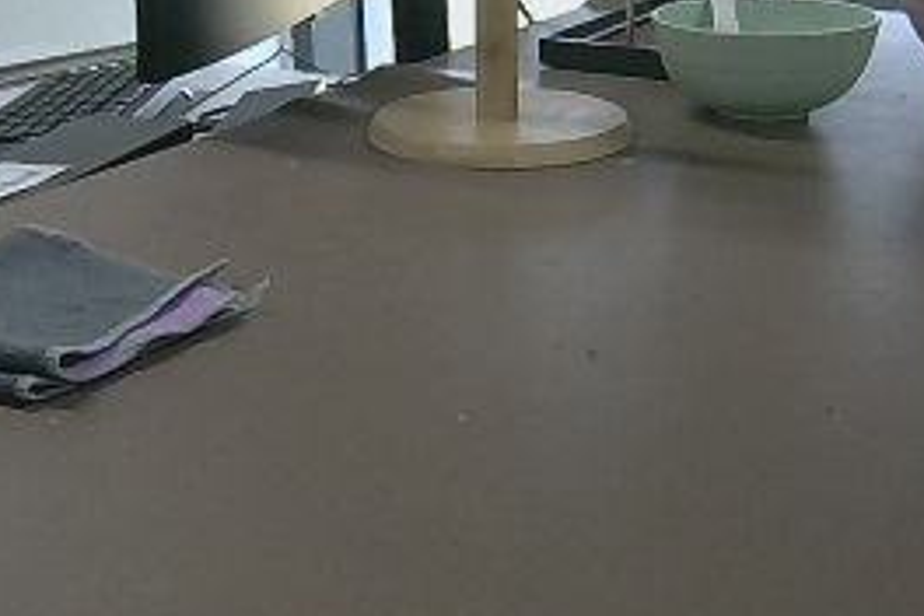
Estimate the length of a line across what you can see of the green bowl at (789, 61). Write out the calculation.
True size ≈ 11.8 cm
Opposite edges: (663, 59), (869, 59)
Size in the image = 869 − 663 = 206 px
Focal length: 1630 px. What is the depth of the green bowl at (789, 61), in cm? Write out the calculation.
Distance from the camera = focal length × true size / size in the image = 1630 × 11.8 / 206 = 93.4 cm
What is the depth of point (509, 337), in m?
0.625
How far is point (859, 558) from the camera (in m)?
0.459
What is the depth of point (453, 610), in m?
0.434
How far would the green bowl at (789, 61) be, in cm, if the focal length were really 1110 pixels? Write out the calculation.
Distance from the camera = focal length × true size / size in the image = 1110 × 11.8 / 206 = 63.6 cm
